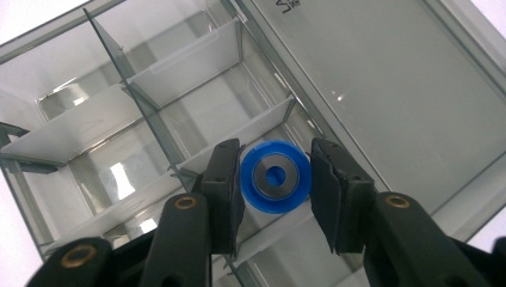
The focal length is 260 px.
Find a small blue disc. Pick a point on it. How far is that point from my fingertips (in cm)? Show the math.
Where the fingertips would meet: at (273, 158), depth: about 11.2 cm
Small blue disc: at (275, 165), depth: about 8.9 cm
Forward = object depth - fingertip depth = 8.9 - 11.2 = -2.3 cm
Right of the fingertips: about -0.1 cm
Down from the fingertips: about 0.1 cm
Distance = sqrt(forward^2 + right^2 + down^2) = sqrt((-2.3)^2 + (-0.1)^2 + 0.1^2) = 2.3 cm
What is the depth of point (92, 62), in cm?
17.0
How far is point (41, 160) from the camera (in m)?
0.14
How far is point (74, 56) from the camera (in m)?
0.17
